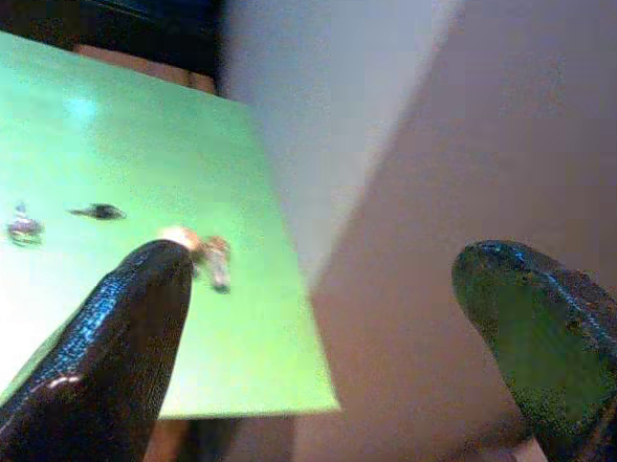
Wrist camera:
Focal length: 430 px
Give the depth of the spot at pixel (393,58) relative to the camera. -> 320 mm
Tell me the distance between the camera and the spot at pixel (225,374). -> 330 mm
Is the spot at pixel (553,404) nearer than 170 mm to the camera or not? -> Yes
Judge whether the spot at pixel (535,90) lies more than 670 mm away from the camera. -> No
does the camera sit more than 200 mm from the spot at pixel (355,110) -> Yes
